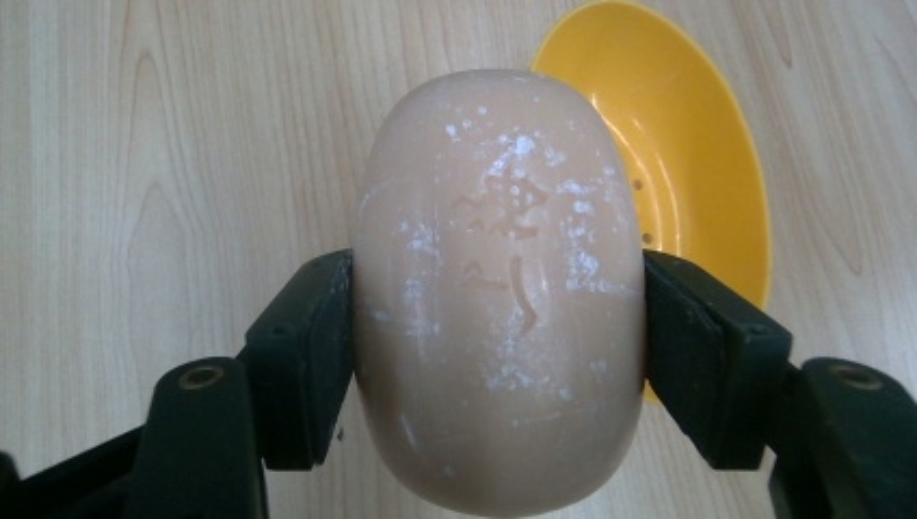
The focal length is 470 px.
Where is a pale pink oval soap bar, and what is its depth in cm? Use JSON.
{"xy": [498, 256], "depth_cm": 7.7}
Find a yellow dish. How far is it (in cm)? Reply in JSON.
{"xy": [615, 50], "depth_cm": 15.6}
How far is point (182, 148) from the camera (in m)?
0.190
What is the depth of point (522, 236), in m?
0.077
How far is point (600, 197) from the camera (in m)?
0.082
